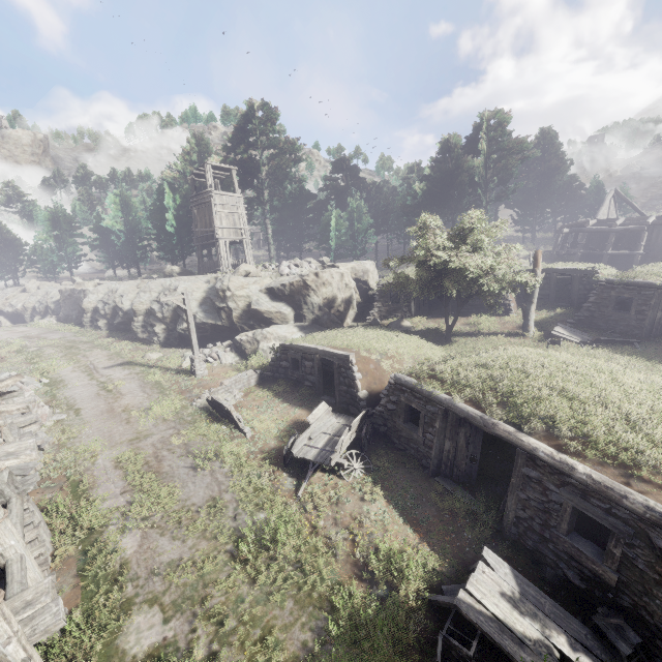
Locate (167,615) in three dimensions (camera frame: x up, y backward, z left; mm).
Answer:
(-6053, -7031, 3483)

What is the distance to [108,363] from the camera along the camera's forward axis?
69.0ft

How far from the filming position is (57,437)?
43.4 ft

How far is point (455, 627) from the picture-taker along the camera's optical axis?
6.88m

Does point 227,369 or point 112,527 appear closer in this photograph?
point 112,527

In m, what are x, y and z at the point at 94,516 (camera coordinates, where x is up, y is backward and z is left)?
(-5.21, -9.29, 6.63)

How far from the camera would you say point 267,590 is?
7531 mm

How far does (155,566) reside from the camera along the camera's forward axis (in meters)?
8.01

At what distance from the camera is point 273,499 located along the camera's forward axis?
392 inches

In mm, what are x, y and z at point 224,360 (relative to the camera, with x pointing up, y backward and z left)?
(-1870, -21000, 6727)

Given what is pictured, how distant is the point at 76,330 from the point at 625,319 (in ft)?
137

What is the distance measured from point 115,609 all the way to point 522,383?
11757 millimetres

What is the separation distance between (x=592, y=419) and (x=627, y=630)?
160 inches

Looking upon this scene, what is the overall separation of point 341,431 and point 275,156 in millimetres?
30890

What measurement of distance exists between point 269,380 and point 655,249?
3771cm

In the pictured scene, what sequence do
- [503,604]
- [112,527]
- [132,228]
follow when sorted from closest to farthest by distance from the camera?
[503,604], [112,527], [132,228]

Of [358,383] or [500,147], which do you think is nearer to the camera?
[358,383]

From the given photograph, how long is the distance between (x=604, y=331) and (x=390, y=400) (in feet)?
47.0

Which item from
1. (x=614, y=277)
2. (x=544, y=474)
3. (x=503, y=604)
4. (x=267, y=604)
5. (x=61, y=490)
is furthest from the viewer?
(x=614, y=277)

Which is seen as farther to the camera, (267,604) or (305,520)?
(305,520)

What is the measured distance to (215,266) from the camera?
93.9ft

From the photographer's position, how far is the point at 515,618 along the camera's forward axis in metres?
6.51

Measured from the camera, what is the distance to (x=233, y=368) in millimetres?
20078
